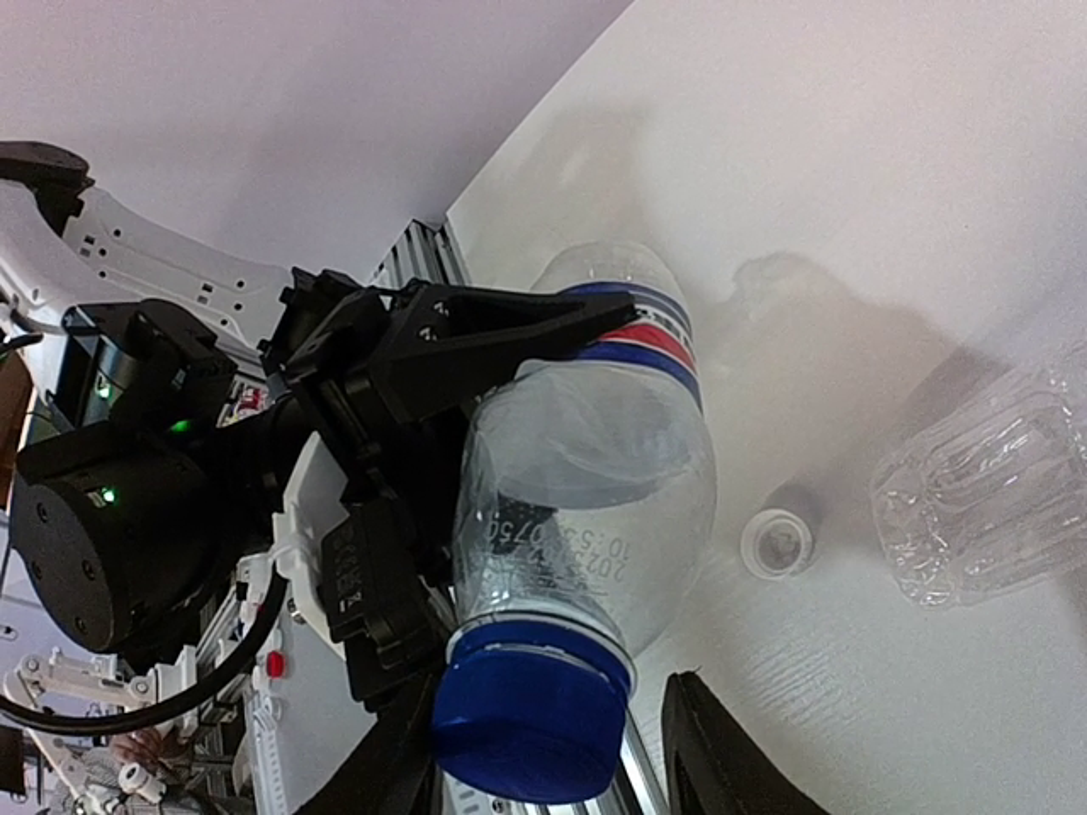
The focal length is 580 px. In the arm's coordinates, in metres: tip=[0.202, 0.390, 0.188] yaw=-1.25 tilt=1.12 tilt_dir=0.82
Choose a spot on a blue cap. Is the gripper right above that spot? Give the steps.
Blue cap: at (530, 705)
Spot straight below the gripper: (553, 704)
Offset right in the picture ≈ 0.012 m, after correcting for the viewing angle (in raw pixels, the point is left of the landing spot)
Offset up in the picture ≈ 0.000 m
Picture right, in the arm's axes = (cos(yaw), sin(yaw)) = (cos(-1.25), sin(-1.25)) = (0.315, -0.949)
Picture up, in the arm's axes = (-sin(yaw), cos(yaw)) = (0.949, 0.315)
Move = offset right × picture right + offset up × picture up = 0.012 × (0.315, -0.949) + 0.000 × (0.949, 0.315) = (0.004, -0.011) m
Goal = tip + move = (0.202, 0.390) + (0.004, -0.011) = (0.206, 0.379) m
Distance to move = √(0.004² + (-0.011)²) = 0.012 m
Lined up (within 0.02 m)? 0.012 < 0.02, so yes
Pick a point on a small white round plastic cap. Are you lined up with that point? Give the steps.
Small white round plastic cap: at (778, 542)
Spot straight below the gripper: (553, 704)
Offset right in the picture ≈ -0.027 m, after correcting for the viewing angle (in raw pixels, the point is right of the landing spot)
Offset up in the picture ≈ 0.059 m
Picture right, in the arm's axes = (cos(yaw), sin(yaw)) = (cos(-1.25), sin(-1.25)) = (0.315, -0.949)
Picture up, in the arm's axes = (-sin(yaw), cos(yaw)) = (0.949, 0.315)
Move = offset right × picture right + offset up × picture up = -0.027 × (0.315, -0.949) + 0.059 × (0.949, 0.315) = (0.047, 0.044) m
Goal = tip + move = (0.202, 0.390) + (0.047, 0.044) = (0.249, 0.434) m
Distance to move = √(0.047² + 0.044²) = 0.064 m
Lined up (within 0.02 m)? 0.064 ≥ 0.02, so no
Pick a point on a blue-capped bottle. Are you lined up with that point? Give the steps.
Blue-capped bottle: at (590, 476)
Spot straight below the gripper: (553, 704)
Offset right in the picture ≈ 0.001 m
Offset up in the picture ≈ 0.046 m
Picture right, in the arm's axes = (cos(yaw), sin(yaw)) = (cos(-1.25), sin(-1.25)) = (0.315, -0.949)
Picture up, in the arm's axes = (-sin(yaw), cos(yaw)) = (0.949, 0.315)
Move = offset right × picture right + offset up × picture up = 0.001 × (0.315, -0.949) + 0.046 × (0.949, 0.315) = (0.044, 0.014) m
Goal = tip + move = (0.202, 0.390) + (0.044, 0.014) = (0.246, 0.404) m
Distance to move = √(0.044² + 0.014²) = 0.046 m
Lined up (within 0.02 m)? 0.046 ≥ 0.02, so no
